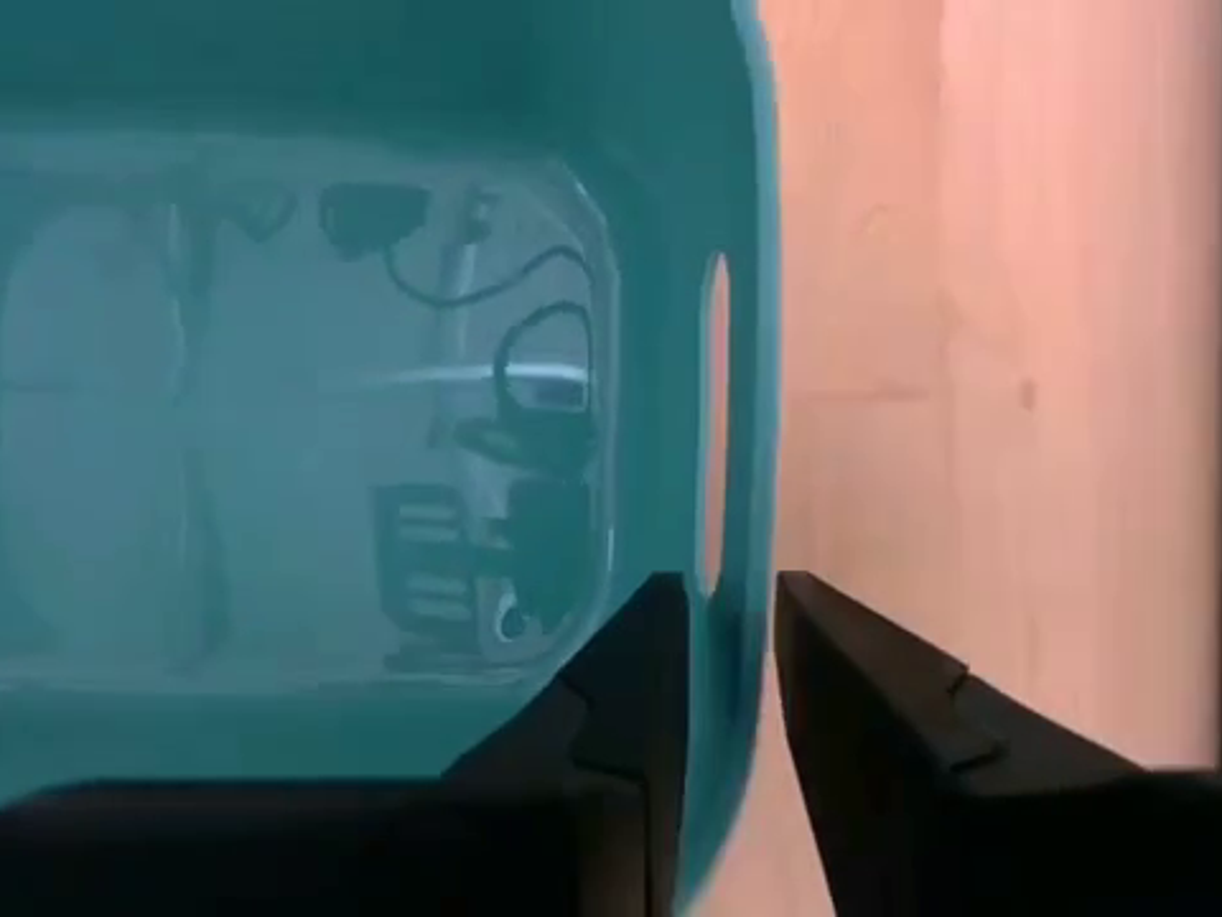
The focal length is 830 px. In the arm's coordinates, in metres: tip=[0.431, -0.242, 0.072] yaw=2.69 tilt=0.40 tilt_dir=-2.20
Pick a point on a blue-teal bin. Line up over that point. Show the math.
Blue-teal bin: pixel (273, 253)
Where the gripper would land: (727, 603)
Gap right in the picture ≈ -0.083 m
Gap up in the picture ≈ 0.063 m
Picture right, in the arm's axes = (cos(yaw), sin(yaw)) = (cos(2.69), sin(2.69)) = (-0.900, 0.436)
Picture up, in the arm's axes = (-sin(yaw), cos(yaw)) = (-0.436, -0.900)
Move = gap right · picture right + gap up · picture up = -0.083 · (-0.900, 0.436) + 0.063 · (-0.436, -0.900) = (0.047, -0.093) m
Goal = tip + move = (0.431, -0.242) + (0.047, -0.093) = (0.478, -0.335) m
Distance to move = √(0.047² + (-0.093)²) = 0.104 m
Lined up before moving (within 0.02 m)? 0.104 ≥ 0.02, so no
